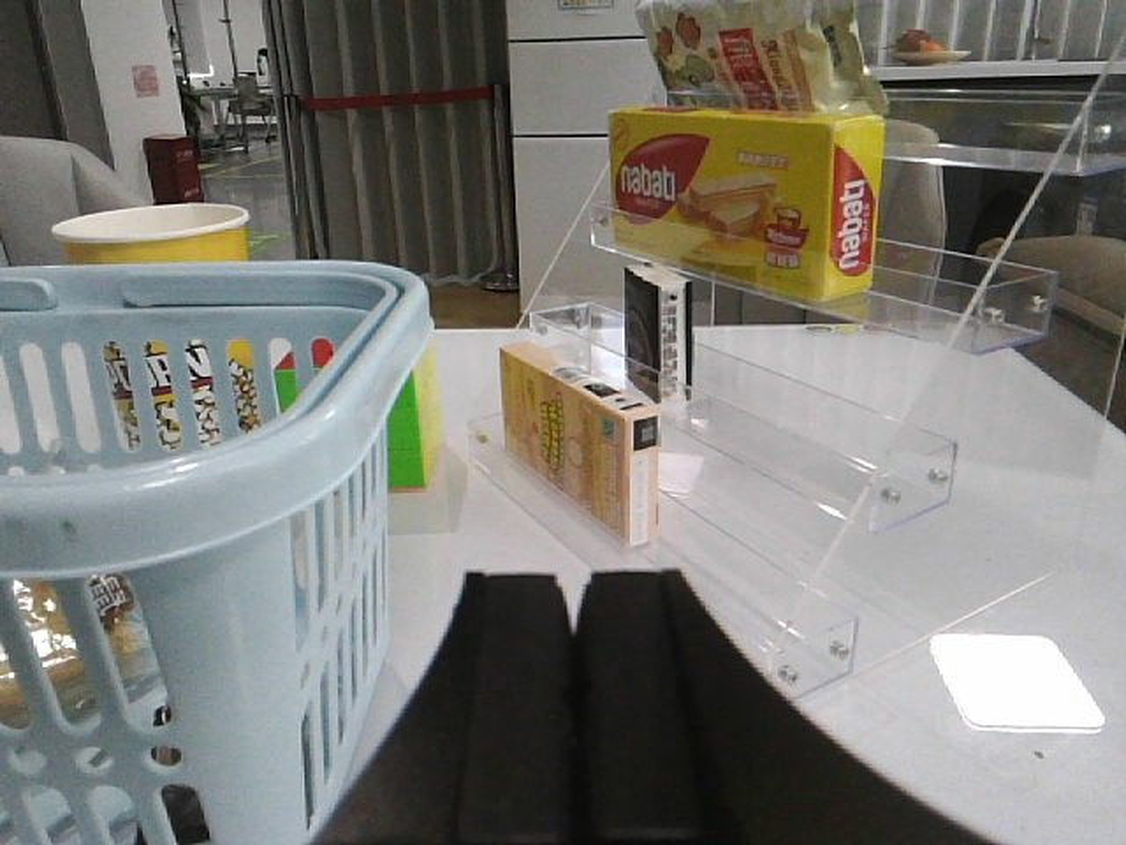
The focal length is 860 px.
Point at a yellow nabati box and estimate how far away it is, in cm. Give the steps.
Position in the image: (757, 198)
Opposite edges: (741, 283), (748, 111)
Apparent size = sqrt((748 - 741)**2 + (283 - 111)**2) = 172 px
True size ~ 9.4 cm
Depth = focal length * true size / apparent size = 860 * 9.4 / 172 = 47.0 cm
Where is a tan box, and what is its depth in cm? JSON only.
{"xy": [588, 435], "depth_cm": 50.9}
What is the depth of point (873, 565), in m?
0.49
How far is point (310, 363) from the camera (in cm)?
39.7
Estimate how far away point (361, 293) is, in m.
0.38
